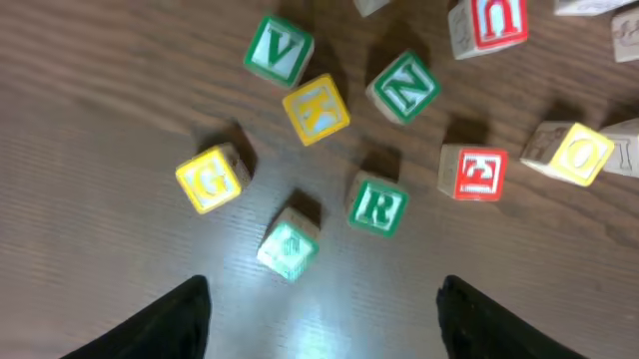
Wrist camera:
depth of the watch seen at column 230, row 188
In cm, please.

I can't answer that: there isn't a watch in the photo.

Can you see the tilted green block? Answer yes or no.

yes

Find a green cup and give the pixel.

This photo doesn't show any green cup.

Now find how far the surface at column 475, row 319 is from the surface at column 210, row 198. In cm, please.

15.8 cm

